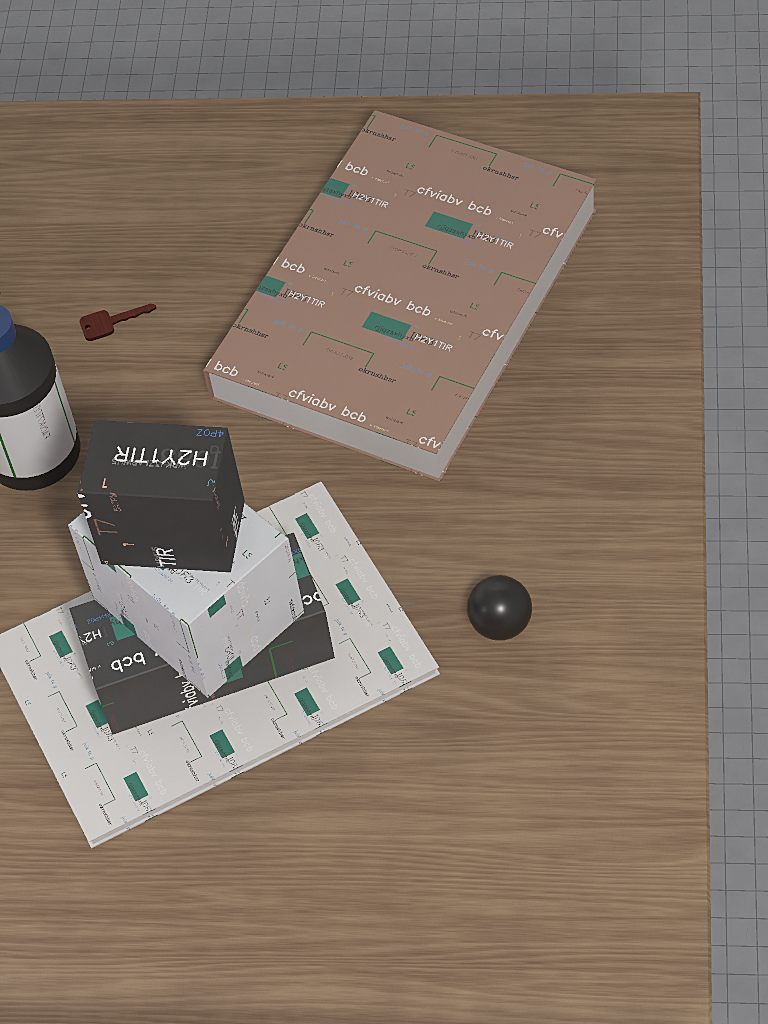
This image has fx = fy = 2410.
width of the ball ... 4 centimeters.
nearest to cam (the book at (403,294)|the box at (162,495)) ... The box.
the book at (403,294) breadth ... 17 centimeters.
